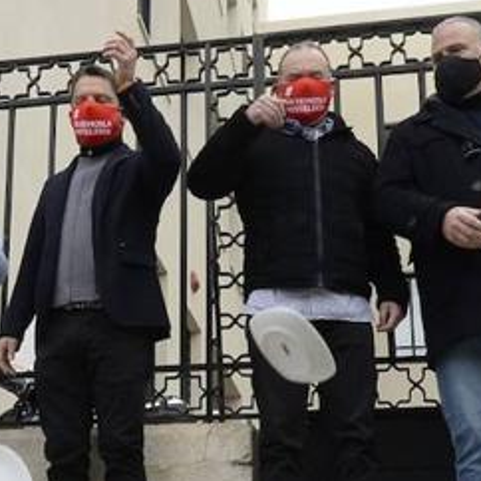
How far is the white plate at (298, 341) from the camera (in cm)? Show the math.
Edges: (264, 309), (321, 383)
True size ≈ 30.1 cm
Size in pixels = √((321 − 264)² + (383 − 309)²) = 93 px
Focal length ≈ 1020 px
Distance = focal length × true size ÷ size in pixels = 1020 × 30.1 ÷ 93 = 330.1 cm
